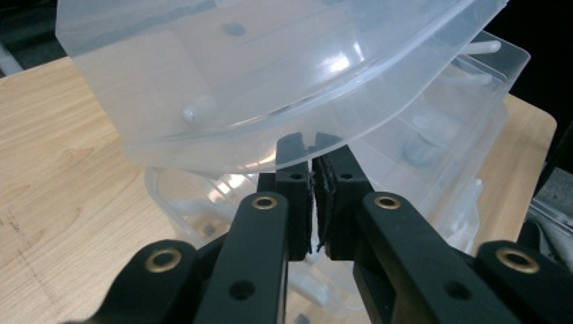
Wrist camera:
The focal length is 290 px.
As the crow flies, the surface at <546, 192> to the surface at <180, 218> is 1.61 m.
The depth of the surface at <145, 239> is 0.27 m.
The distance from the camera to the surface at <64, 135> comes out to 0.34 m.
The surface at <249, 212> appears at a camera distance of 0.07 m.
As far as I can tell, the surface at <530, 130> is 0.45 m from the camera.
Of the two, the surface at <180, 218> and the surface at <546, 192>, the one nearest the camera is the surface at <180, 218>.
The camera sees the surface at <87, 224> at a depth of 0.28 m.
